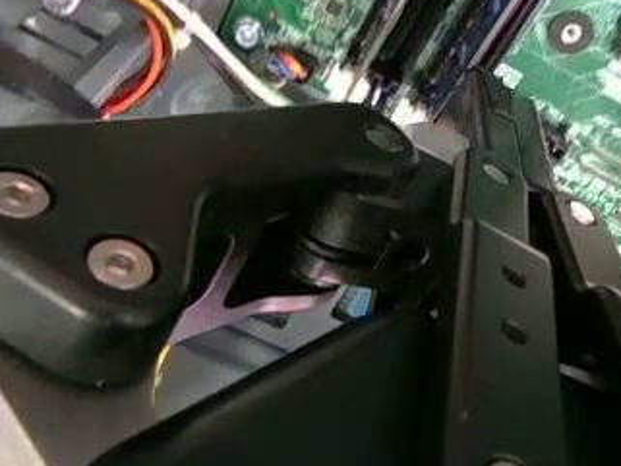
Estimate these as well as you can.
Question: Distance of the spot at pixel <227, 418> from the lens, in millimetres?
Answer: 71 millimetres

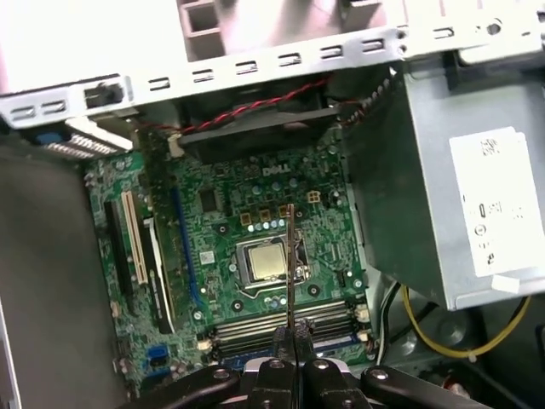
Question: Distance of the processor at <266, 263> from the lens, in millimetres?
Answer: 322 millimetres

